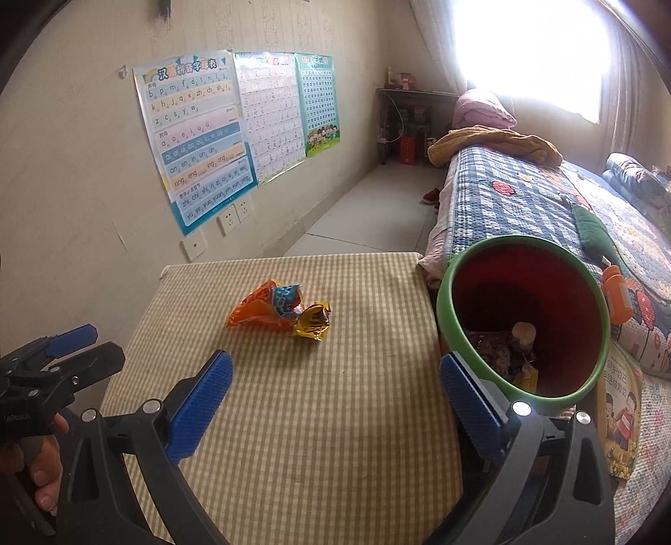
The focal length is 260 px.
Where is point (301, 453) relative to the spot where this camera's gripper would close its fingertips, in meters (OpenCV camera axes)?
(-0.040, 0.156, 0.114)

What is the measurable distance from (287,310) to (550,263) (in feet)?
1.288

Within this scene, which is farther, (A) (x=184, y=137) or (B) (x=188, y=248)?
(B) (x=188, y=248)

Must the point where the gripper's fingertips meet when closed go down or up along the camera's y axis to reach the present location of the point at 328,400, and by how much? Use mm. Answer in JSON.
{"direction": "down", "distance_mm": 106}

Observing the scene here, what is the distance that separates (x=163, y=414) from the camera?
0.061m

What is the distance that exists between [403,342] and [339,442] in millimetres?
159

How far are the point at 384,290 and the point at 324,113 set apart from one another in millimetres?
1275

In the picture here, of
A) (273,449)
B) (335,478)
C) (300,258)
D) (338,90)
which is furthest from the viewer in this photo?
(338,90)

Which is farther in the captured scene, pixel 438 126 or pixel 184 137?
pixel 438 126

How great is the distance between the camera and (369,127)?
1.823 meters

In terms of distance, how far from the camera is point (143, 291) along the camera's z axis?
639 millimetres

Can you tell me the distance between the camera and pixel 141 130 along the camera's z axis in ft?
1.535

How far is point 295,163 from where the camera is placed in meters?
1.167

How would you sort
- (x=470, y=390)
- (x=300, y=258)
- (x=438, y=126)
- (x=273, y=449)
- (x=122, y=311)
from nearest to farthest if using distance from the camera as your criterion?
(x=470, y=390)
(x=273, y=449)
(x=300, y=258)
(x=122, y=311)
(x=438, y=126)

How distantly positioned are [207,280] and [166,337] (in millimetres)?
148

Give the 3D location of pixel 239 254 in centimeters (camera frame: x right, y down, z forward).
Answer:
(-39.7, -11.9, 101.2)

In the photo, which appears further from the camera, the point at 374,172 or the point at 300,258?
the point at 374,172

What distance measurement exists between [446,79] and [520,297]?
244.4 cm

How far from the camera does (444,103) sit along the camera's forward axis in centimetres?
182.7

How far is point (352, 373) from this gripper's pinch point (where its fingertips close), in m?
0.206

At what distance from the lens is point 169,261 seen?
2.332 ft

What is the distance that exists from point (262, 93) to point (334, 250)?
0.815m

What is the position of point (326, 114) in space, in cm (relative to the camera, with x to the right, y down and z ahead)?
(-5.3, -96.8, 125.2)

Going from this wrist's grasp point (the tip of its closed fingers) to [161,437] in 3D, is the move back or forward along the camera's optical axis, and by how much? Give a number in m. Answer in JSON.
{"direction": "back", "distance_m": 0.074}

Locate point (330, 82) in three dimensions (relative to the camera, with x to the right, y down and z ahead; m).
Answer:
(-0.032, -1.169, 1.170)

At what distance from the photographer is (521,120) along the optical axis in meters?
1.590

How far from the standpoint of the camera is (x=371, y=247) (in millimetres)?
1262
